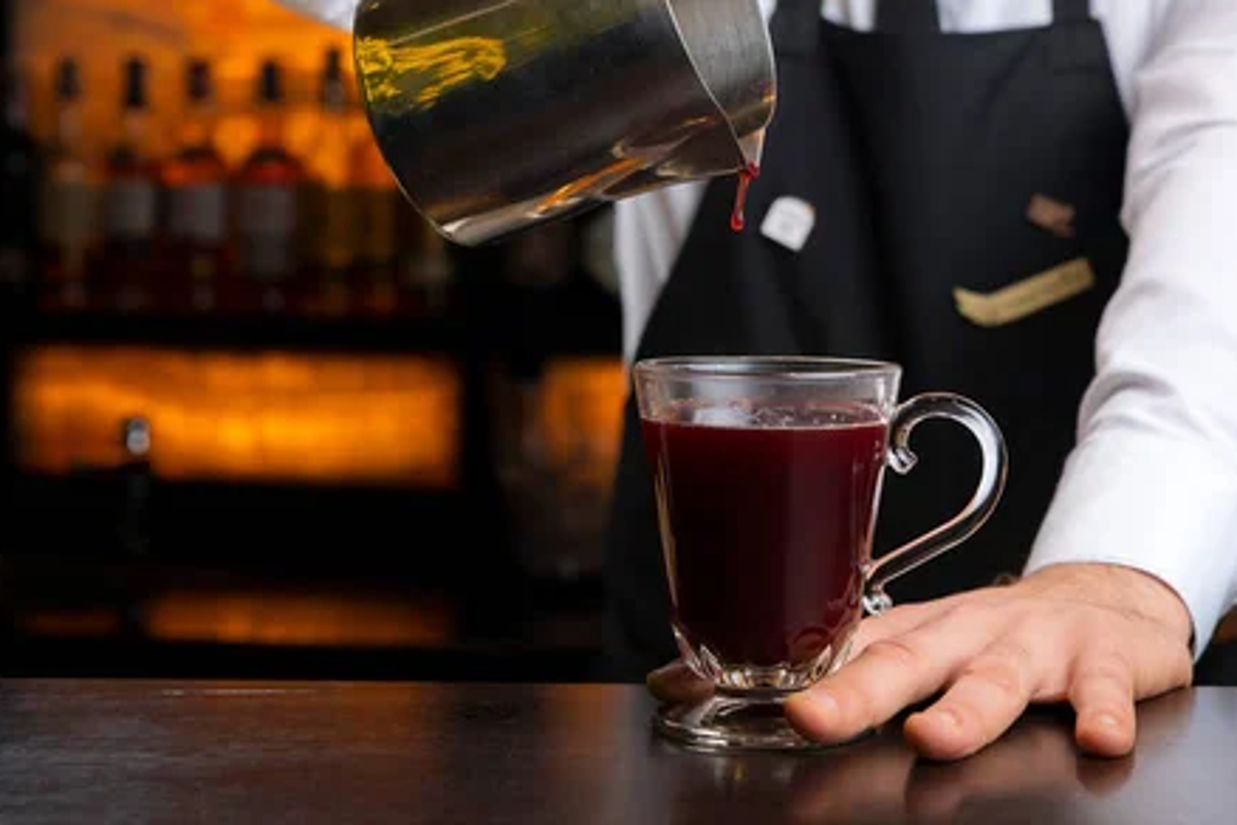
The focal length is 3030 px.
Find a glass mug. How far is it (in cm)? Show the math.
Location: (783, 521)
Endpoints: (715, 747), (831, 360)
Size in the image = sqrt((831 - 715)**2 + (747 - 360)**2) = 404 px
True size ~ 12.2 cm
Distance = focal length * true size / size in the image = 3030 * 12.2 / 404 = 91.5 cm
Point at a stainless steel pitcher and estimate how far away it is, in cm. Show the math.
Location: (563, 57)
Endpoints: (368, 111), (758, 4)
Size in the image = sqrt((758 - 368)**2 + (111 - 4)**2) = 404 px
True size ~ 12.7 cm
Distance = focal length * true size / size in the image = 3030 * 12.7 / 404 = 95.2 cm
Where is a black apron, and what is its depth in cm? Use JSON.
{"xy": [902, 250], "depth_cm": 142.3}
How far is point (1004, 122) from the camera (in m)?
1.434
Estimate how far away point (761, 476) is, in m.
0.908
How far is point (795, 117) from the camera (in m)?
1.451
